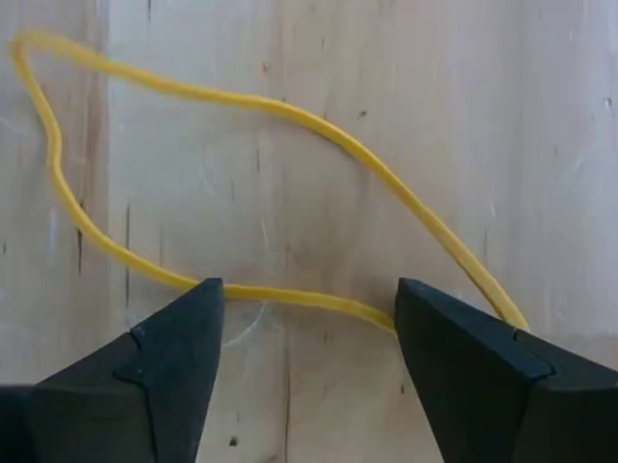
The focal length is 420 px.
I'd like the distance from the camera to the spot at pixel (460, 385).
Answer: In this image, the depth of the spot at pixel (460, 385) is roughly 0.081 m.
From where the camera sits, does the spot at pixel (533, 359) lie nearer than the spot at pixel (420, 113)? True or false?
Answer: True
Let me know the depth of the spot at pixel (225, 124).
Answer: From the viewpoint of this photo, the spot at pixel (225, 124) is 0.110 m away.
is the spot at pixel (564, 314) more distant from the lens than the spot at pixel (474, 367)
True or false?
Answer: True
